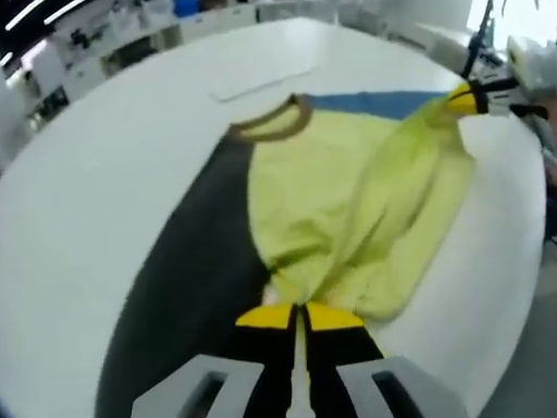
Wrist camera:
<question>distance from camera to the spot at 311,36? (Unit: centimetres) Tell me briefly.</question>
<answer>The spot at 311,36 sits 63.4cm from the camera.</answer>
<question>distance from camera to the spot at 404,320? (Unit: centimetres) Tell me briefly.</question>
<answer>The spot at 404,320 sits 16.8cm from the camera.</answer>
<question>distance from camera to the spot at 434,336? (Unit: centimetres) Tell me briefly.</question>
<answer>The spot at 434,336 sits 15.4cm from the camera.</answer>
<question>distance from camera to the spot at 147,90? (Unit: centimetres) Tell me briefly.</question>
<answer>The spot at 147,90 sits 44.4cm from the camera.</answer>
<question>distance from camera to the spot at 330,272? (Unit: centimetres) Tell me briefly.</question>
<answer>The spot at 330,272 sits 18.8cm from the camera.</answer>
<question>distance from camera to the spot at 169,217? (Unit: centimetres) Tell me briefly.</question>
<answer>The spot at 169,217 sits 23.7cm from the camera.</answer>
